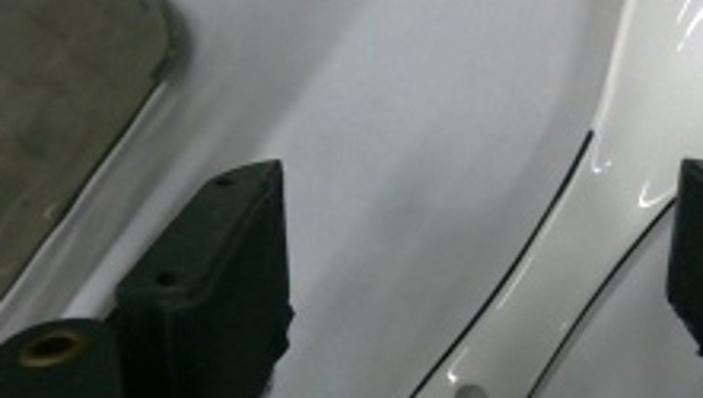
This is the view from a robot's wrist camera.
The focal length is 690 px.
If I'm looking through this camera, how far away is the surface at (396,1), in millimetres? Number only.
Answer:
135
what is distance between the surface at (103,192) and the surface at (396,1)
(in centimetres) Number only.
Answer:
7.0
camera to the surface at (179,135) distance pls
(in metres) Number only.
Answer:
0.143
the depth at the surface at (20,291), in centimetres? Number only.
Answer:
14.7
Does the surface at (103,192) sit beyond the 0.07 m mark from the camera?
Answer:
Yes
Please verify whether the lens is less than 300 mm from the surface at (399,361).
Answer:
Yes
